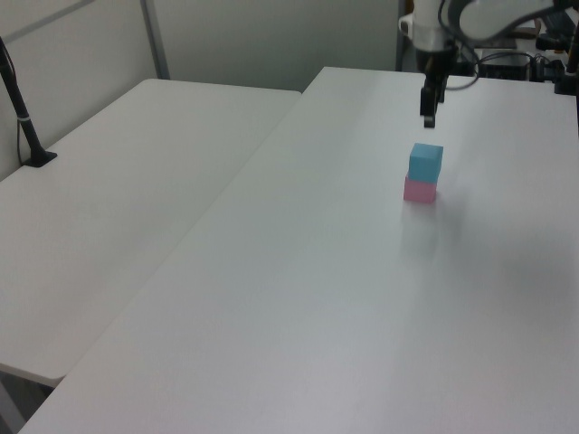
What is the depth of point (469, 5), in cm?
85.1
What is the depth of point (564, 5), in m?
0.821
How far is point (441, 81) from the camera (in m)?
1.079
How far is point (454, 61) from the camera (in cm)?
105.1
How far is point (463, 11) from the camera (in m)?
0.859
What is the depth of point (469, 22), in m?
0.861
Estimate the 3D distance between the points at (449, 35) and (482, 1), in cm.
15.1
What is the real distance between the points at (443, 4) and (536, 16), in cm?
16.6
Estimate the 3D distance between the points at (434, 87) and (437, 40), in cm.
9.9
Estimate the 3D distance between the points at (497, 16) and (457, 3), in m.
0.065
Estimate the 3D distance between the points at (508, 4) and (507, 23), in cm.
2.9
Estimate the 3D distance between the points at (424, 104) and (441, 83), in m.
0.058
